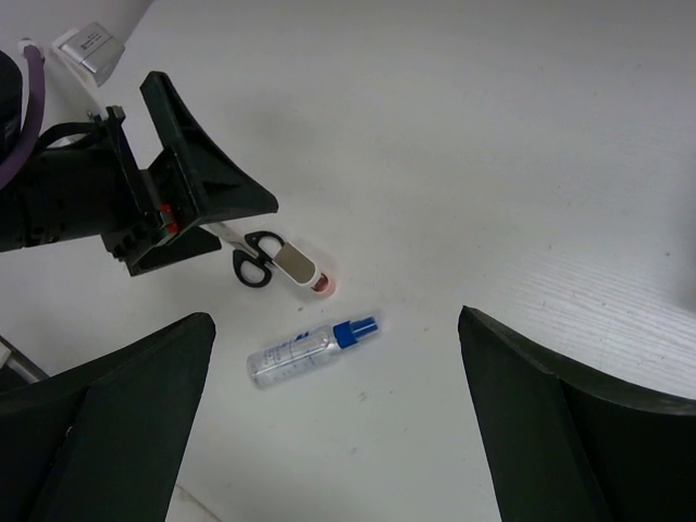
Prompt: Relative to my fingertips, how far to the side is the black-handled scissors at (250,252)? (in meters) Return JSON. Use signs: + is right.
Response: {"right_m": -0.103}

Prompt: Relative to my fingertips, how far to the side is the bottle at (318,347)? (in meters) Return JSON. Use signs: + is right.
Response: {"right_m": -0.023}

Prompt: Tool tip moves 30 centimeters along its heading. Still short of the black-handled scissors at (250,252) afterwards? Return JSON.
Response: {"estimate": false}

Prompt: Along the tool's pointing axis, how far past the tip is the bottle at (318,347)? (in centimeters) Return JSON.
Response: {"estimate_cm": 11.0}

